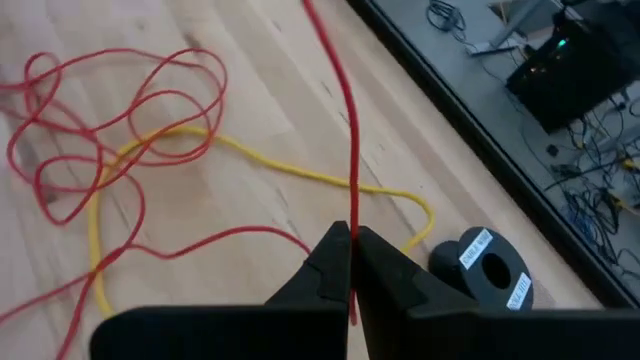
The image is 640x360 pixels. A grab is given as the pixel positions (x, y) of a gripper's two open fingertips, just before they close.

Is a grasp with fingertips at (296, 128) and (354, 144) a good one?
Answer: No

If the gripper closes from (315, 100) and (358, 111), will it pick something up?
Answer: Yes

